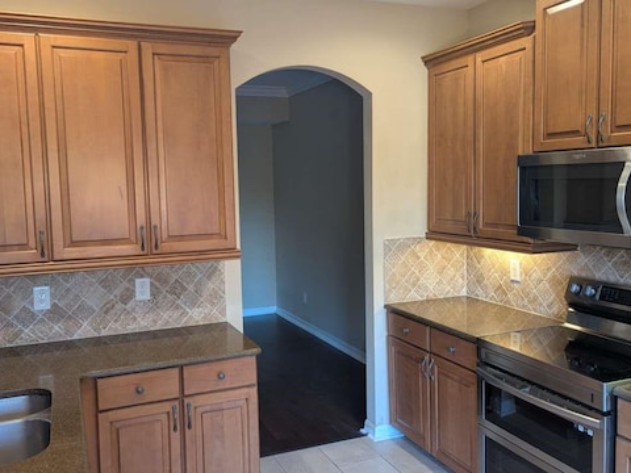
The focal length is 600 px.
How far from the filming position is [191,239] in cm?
284

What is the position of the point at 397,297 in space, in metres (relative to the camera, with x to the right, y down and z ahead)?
(0.51, 0.38, 3.79)

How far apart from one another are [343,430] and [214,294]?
4.57 ft

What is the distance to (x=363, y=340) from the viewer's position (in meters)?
5.40

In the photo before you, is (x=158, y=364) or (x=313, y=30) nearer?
(x=158, y=364)

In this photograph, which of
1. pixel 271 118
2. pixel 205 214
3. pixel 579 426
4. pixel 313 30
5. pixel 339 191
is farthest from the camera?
pixel 271 118

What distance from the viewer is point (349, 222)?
18.1 feet

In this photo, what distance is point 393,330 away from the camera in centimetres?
370

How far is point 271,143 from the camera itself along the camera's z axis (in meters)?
7.42

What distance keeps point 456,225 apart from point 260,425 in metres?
1.87

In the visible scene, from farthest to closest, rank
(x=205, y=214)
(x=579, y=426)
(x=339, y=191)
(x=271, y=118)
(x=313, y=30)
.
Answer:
(x=271, y=118)
(x=339, y=191)
(x=313, y=30)
(x=205, y=214)
(x=579, y=426)

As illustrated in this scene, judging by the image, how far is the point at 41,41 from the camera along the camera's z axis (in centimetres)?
252

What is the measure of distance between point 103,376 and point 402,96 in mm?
2347

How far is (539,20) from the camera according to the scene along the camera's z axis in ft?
9.18

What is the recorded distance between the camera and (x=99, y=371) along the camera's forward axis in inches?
98.0

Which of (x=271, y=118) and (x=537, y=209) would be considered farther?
(x=271, y=118)

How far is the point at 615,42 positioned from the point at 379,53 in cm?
146

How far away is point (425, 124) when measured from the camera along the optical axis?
3747mm

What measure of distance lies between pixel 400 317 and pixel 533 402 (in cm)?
112

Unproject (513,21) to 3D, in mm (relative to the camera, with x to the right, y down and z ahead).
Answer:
(1120, -1218, 3452)

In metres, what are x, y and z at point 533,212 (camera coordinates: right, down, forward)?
(1.04, -0.12, 2.91)

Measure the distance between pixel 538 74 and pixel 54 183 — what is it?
7.34ft

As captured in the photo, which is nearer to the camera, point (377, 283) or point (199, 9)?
point (199, 9)
